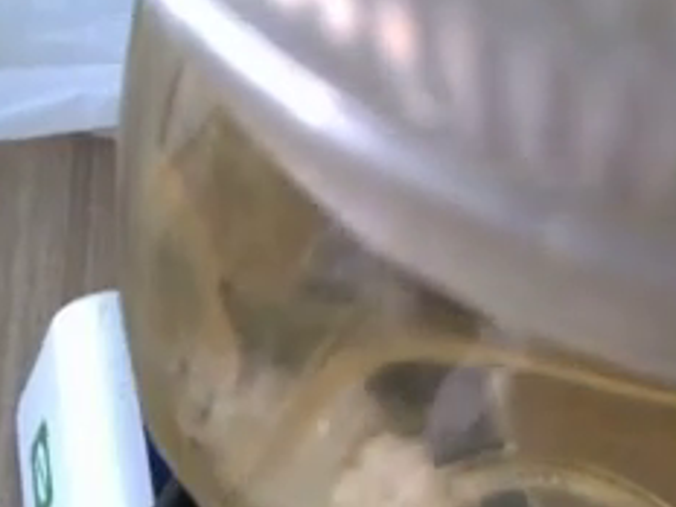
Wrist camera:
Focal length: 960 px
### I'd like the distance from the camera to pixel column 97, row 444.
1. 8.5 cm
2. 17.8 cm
2

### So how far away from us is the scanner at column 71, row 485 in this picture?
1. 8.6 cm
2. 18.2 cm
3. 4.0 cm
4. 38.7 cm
2

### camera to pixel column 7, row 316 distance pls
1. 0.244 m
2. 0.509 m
1

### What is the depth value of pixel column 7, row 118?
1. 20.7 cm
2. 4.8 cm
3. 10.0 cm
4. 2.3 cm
1

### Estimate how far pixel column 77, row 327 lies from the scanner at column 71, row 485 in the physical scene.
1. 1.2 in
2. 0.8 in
1

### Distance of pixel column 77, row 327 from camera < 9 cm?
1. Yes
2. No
2

